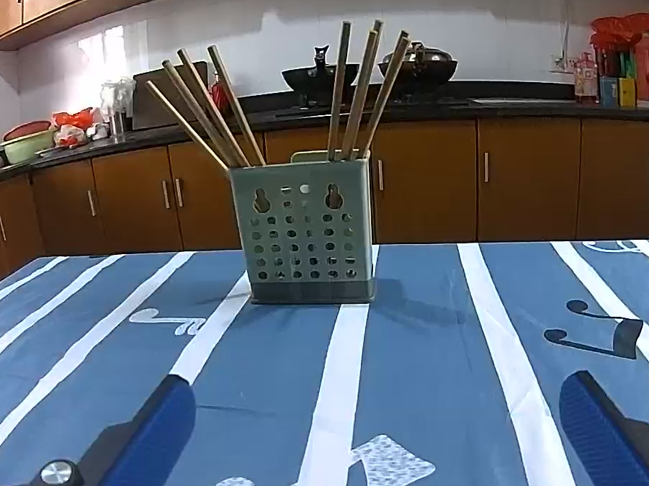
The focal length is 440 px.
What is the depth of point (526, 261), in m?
0.524
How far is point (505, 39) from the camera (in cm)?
189.5
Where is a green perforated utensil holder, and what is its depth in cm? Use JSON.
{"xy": [302, 214], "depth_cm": 40.9}
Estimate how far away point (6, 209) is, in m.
1.347
